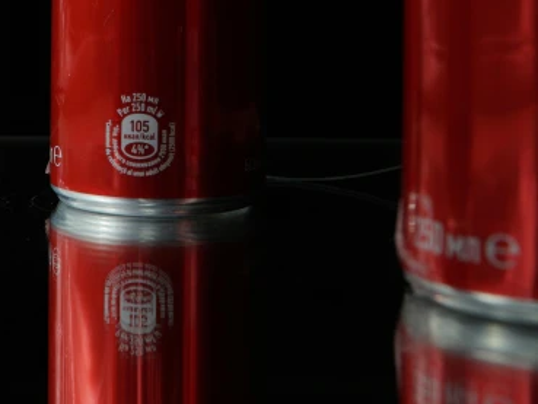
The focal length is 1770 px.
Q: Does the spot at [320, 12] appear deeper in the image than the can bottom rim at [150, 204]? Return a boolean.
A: True
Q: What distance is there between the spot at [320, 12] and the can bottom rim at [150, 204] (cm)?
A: 13.9 centimetres
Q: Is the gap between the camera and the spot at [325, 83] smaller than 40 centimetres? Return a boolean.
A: False
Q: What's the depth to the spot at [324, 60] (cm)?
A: 53.2 centimetres
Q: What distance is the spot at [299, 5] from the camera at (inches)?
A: 20.9 inches
